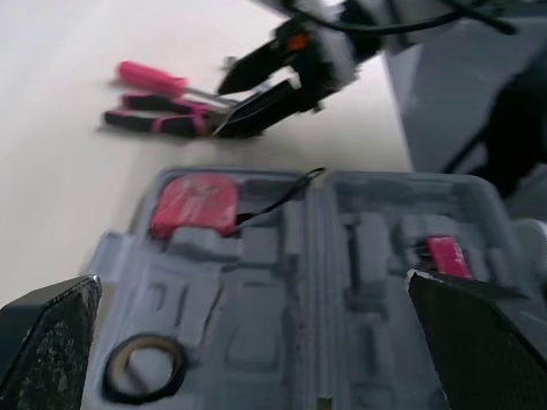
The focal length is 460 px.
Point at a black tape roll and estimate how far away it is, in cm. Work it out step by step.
Position in the image: (117, 359)
Endpoints: (106, 363), (184, 376)
Size in pixels = sqrt((184 - 106)^2 + (376 - 363)^2) = 79 px
True size ≈ 4.1 cm
Depth = focal length * true size / size in pixels = 460 * 4.1 / 79 = 23.9 cm
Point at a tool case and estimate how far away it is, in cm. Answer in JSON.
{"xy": [290, 313], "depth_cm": 26.1}
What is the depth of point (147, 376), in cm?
23.4
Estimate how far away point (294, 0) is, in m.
0.29
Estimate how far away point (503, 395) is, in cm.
7.0
